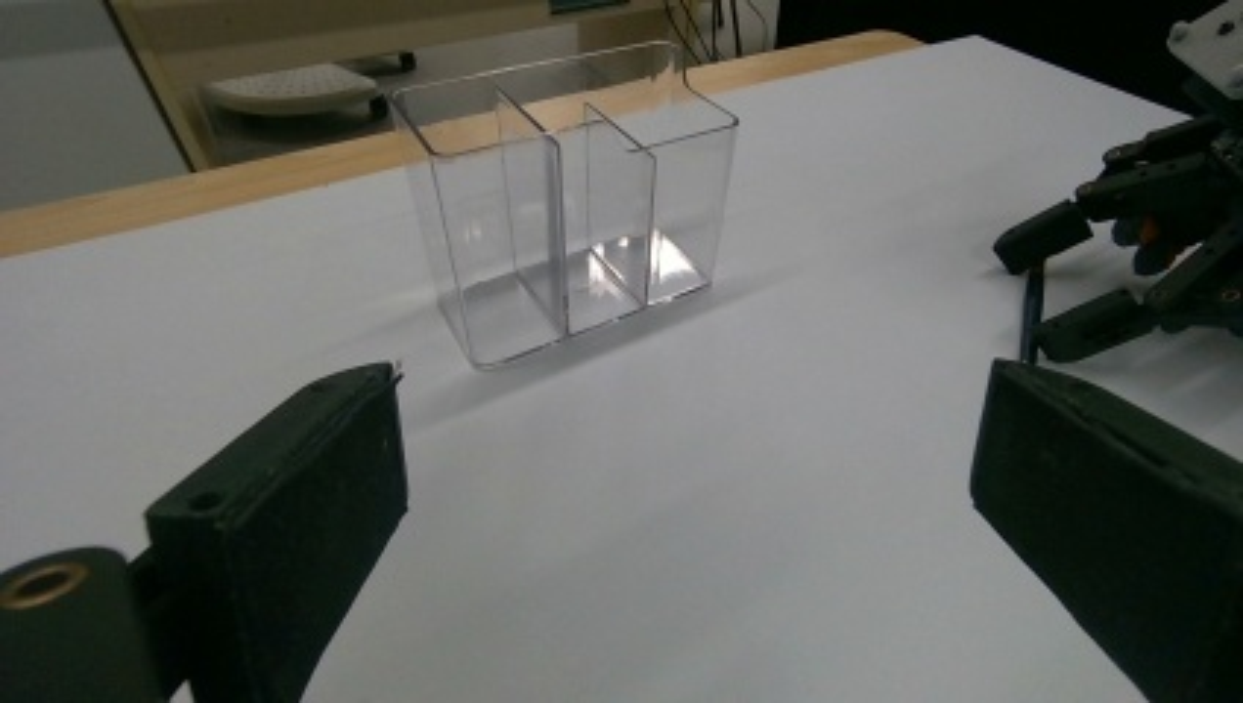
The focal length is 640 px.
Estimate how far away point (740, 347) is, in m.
0.290
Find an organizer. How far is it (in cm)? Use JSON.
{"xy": [567, 171], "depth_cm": 23.2}
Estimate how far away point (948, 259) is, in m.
0.341
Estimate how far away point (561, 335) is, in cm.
28.6
